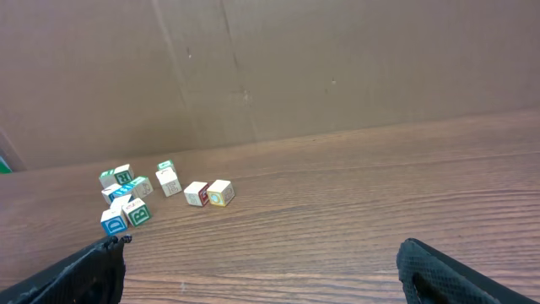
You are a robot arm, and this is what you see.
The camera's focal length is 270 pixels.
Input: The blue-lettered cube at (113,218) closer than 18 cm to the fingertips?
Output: Nope
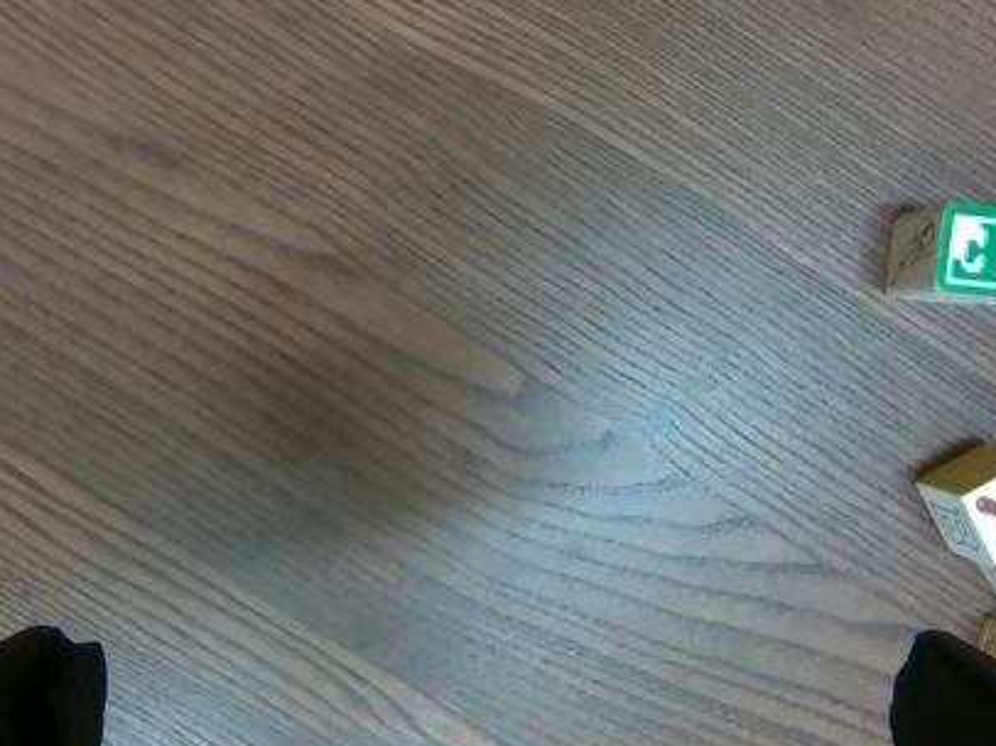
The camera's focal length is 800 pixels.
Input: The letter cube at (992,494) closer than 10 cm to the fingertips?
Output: Nope
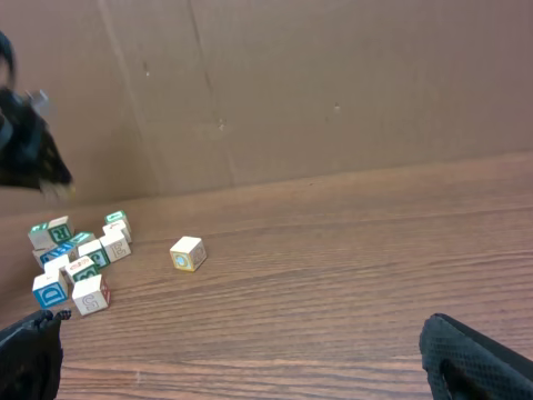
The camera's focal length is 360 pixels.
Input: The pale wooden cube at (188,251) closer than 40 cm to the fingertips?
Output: Yep
